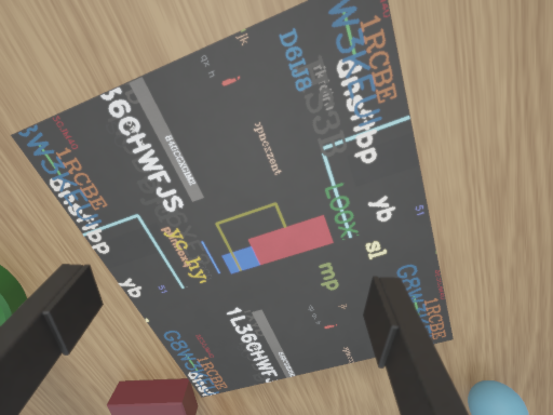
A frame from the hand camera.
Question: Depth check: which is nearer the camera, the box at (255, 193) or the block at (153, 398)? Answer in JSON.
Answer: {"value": "box"}

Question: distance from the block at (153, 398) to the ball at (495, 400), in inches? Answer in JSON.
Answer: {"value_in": 12.2}

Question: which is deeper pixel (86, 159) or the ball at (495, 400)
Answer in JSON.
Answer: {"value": "ball at (495, 400)"}

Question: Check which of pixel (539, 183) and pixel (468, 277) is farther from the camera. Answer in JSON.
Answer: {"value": "pixel (468, 277)"}

